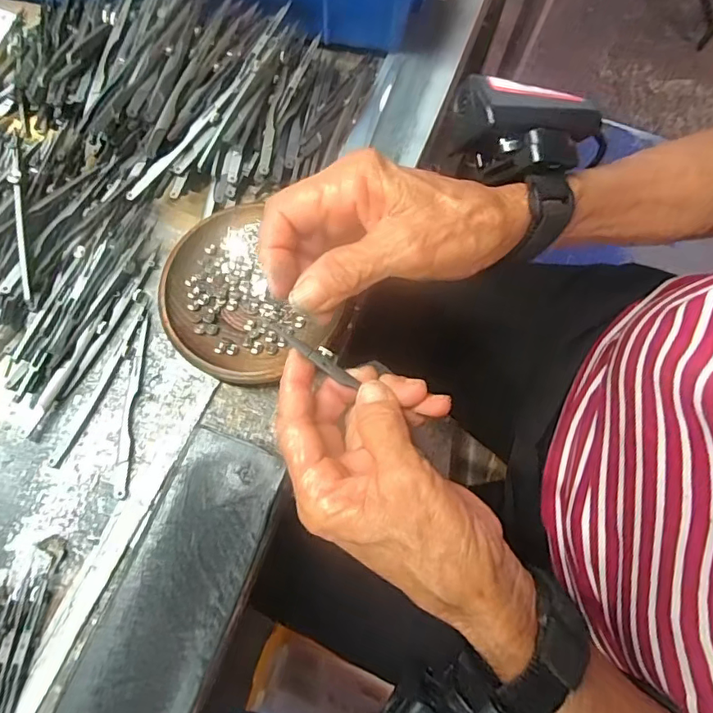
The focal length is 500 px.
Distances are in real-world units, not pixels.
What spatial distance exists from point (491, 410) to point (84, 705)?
306mm

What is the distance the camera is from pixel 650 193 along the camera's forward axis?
0.278 meters

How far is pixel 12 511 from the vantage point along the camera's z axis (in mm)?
269

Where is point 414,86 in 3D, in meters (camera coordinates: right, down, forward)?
(0.042, -0.200, 0.364)

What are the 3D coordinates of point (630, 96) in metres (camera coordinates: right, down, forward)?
(0.647, -0.619, 1.203)

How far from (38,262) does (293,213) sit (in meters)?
0.172

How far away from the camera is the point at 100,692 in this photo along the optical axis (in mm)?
237

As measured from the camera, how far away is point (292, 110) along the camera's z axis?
13.12 inches

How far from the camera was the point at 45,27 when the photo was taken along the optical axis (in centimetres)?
32.3

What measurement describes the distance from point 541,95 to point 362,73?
0.555ft

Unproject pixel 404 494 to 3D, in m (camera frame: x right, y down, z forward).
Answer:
(0.018, 0.052, 0.197)

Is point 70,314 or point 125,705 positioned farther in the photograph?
point 70,314

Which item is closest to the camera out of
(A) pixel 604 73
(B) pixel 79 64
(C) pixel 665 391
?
(C) pixel 665 391

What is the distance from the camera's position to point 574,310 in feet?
1.330

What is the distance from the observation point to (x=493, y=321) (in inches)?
16.45

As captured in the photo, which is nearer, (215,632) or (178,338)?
(215,632)

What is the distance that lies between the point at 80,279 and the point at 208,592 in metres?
0.190

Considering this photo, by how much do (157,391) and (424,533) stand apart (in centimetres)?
17.8

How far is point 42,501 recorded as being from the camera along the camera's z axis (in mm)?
272

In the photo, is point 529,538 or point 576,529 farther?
point 529,538

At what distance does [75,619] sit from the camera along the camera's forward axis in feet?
0.837

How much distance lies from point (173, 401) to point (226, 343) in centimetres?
4.6

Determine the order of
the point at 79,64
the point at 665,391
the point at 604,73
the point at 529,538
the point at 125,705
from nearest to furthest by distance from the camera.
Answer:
the point at 125,705 → the point at 665,391 → the point at 79,64 → the point at 529,538 → the point at 604,73
